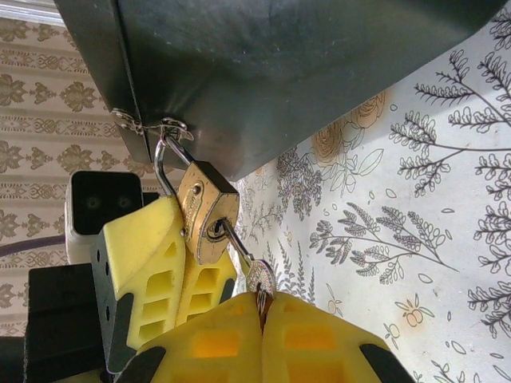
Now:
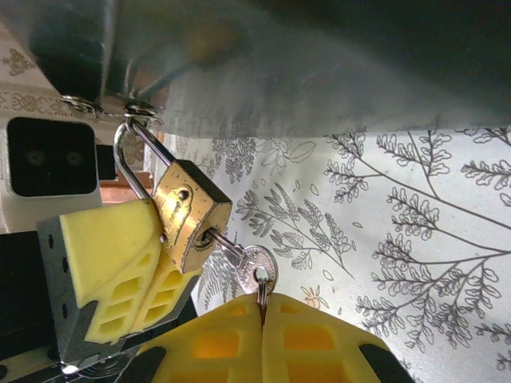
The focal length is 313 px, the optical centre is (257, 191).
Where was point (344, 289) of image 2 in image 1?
[448, 287]
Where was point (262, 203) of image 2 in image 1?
[336, 228]
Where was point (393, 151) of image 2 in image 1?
[469, 122]
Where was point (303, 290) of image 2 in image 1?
[398, 305]
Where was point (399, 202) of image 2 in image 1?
[491, 169]
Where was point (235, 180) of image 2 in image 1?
[304, 216]
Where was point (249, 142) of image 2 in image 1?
[314, 174]
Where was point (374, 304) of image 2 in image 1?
[492, 292]
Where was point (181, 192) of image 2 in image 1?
moved
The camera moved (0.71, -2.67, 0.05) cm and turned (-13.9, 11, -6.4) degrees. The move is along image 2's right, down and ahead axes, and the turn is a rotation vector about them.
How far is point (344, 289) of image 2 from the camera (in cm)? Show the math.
Match in image 1: (448, 287)
Lens distortion: small
Without the rotation = (448, 287) rotated by (13.9, -11, 6.4) degrees = (361, 218)
Shift in y = 218 − 289 = -71 px
Pixels from centre = 218 − 191 = 27 px
Depth = (focal length × move down − pixels from centre × move ahead) ÷ shift = (313 × (-2.67) − 27 × 0.05) ÷ (-71) = (-835.71 − 1.35) ÷ (-71) = -837.06 ÷ (-71) = 11.8 cm
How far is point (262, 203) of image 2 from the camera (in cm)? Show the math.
Match in image 1: (336, 228)
Lens distortion: small
Without the rotation = (336, 228) rotated by (13.9, -11, 6.4) degrees = (274, 157)
Shift in y = 157 − 203 = -46 px
Pixels from centre = 157 − 191 = -34 px
Depth = (focal length × move down − pixels from centre × move ahead) ÷ shift = (313 × (-2.67) − (-34) × 0.05) ÷ (-46) = (-835.71 − (-1.7)) ÷ (-46) = -834.01 ÷ (-46) = 18.1 cm
